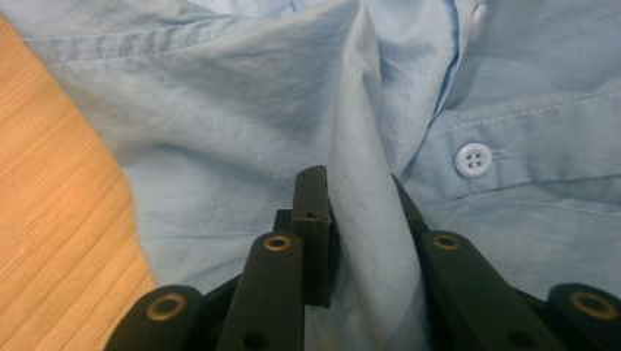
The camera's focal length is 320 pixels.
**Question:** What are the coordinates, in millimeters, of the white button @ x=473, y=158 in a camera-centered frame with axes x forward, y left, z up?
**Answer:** (105, -55, 5)

